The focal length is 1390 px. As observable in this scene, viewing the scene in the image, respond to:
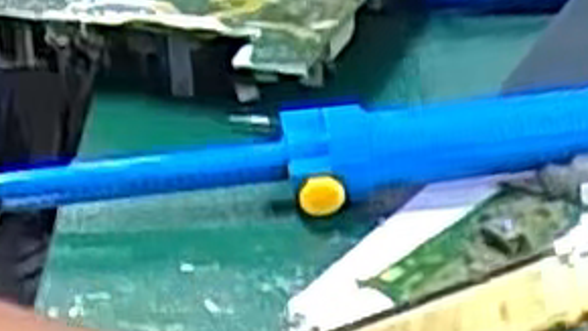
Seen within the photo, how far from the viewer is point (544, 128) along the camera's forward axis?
0.49 m

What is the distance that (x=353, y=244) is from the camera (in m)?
0.48

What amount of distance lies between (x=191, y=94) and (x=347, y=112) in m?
0.13

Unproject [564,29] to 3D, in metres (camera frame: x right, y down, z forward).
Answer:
(0.118, -0.060, 0.620)

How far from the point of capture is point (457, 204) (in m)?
0.50

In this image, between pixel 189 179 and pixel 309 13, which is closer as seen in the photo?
pixel 189 179

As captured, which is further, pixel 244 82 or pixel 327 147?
pixel 244 82

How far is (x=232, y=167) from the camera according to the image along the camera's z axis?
49.8 cm

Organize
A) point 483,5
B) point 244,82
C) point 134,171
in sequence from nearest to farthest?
1. point 134,171
2. point 244,82
3. point 483,5

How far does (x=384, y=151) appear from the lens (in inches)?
19.29

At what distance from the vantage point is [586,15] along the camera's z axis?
2.027ft

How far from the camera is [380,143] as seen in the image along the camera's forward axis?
49.0 centimetres

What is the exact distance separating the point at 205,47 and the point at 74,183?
0.12 metres

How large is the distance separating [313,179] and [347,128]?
23 mm

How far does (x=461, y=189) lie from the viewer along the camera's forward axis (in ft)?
1.64

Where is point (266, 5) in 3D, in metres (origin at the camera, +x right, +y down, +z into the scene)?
(-0.012, -0.070, 0.610)

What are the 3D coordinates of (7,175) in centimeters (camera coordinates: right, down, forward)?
(-10.0, 0.4, 48.2)

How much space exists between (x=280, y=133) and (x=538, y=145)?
0.09m

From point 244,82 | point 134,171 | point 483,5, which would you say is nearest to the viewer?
point 134,171

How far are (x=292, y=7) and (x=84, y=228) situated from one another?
15.6 centimetres

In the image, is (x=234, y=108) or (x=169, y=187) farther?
(x=234, y=108)

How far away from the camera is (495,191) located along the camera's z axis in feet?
1.64

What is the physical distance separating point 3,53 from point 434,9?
0.22 metres
